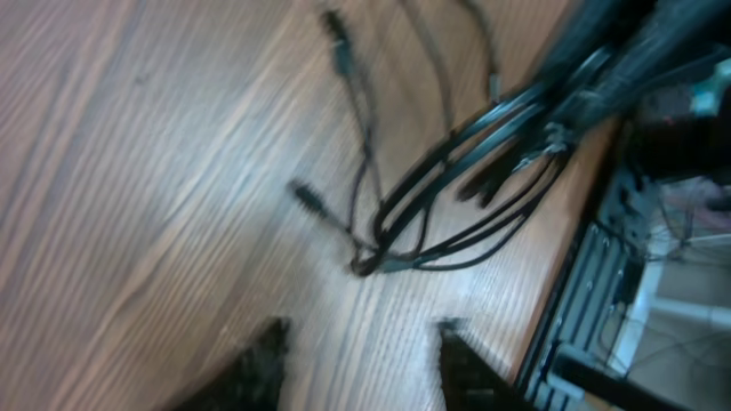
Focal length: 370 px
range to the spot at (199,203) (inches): 12.0
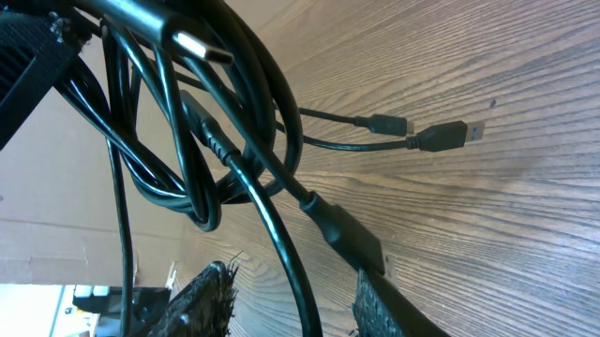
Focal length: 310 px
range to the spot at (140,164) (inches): 5.4
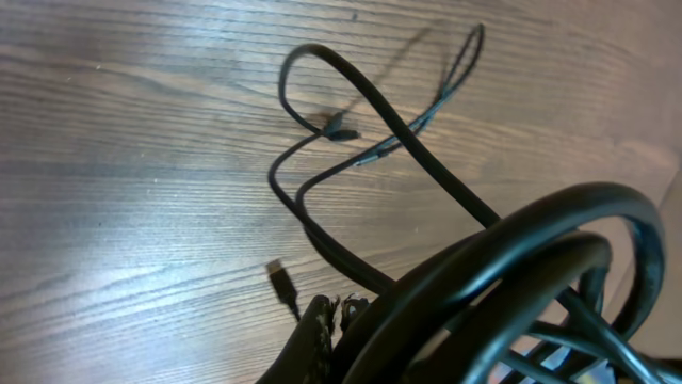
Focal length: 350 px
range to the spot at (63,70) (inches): 8.9
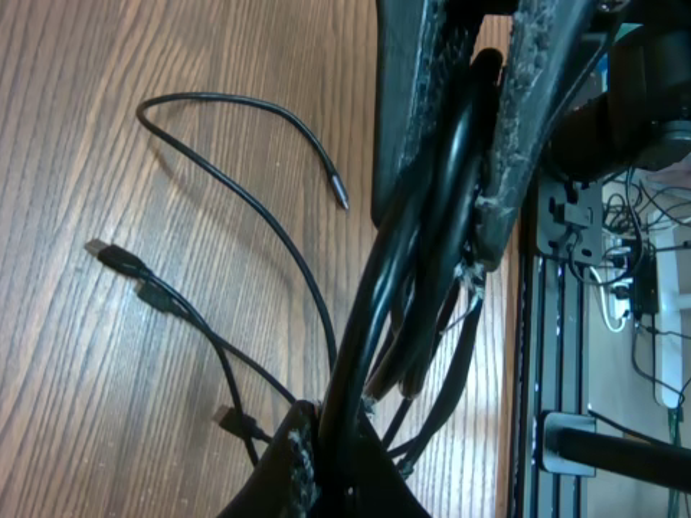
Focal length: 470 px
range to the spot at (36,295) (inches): 11.9
